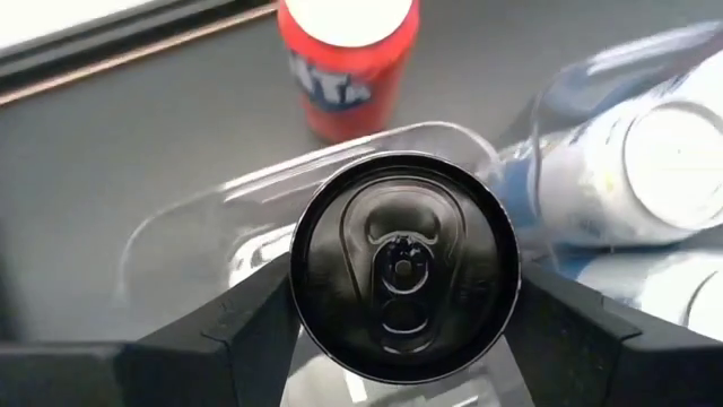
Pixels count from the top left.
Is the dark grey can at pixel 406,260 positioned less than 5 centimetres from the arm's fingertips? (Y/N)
Y
